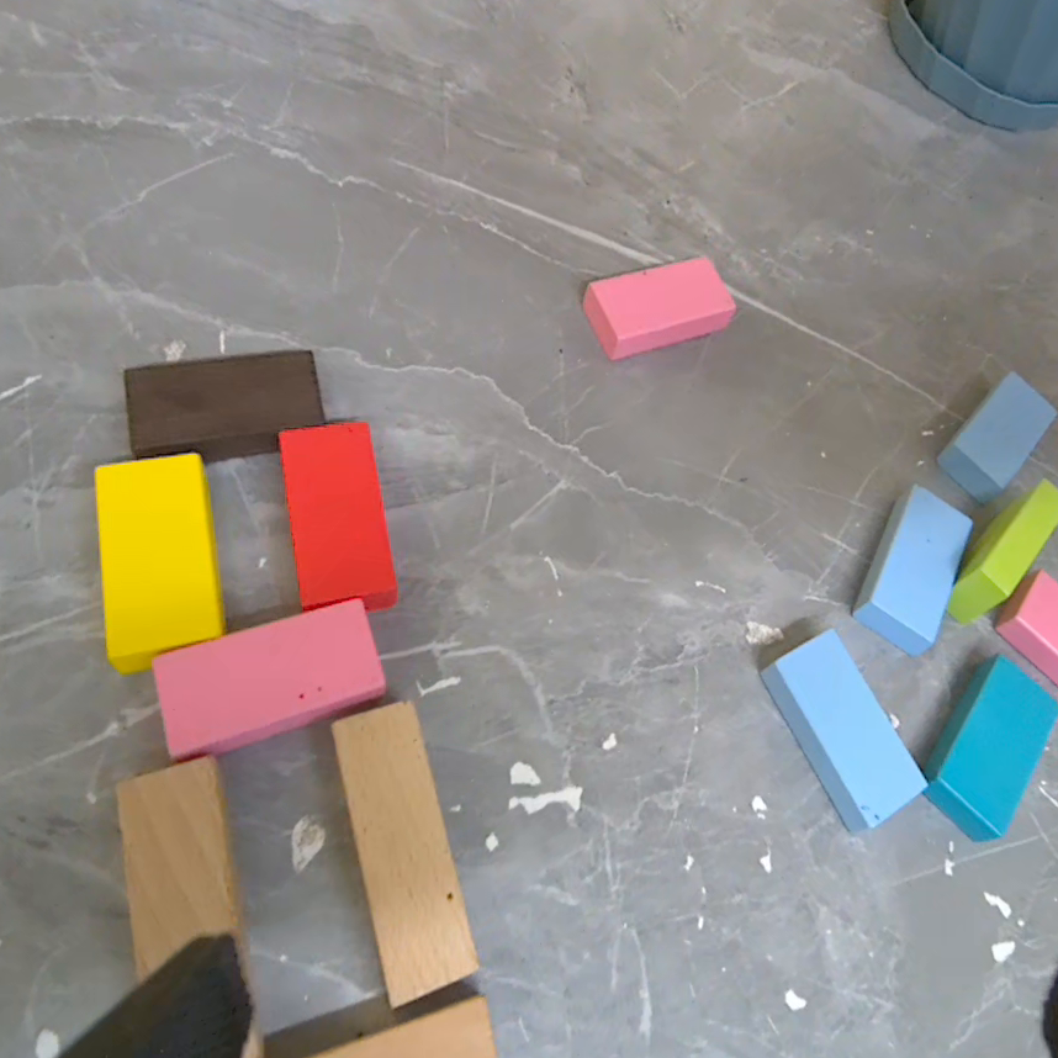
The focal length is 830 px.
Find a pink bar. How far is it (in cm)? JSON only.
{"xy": [269, 675], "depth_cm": 24.3}
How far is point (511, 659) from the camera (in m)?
0.28
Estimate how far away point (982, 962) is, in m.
0.28
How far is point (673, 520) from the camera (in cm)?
32.0
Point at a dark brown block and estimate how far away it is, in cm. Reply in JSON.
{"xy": [222, 402], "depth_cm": 27.7}
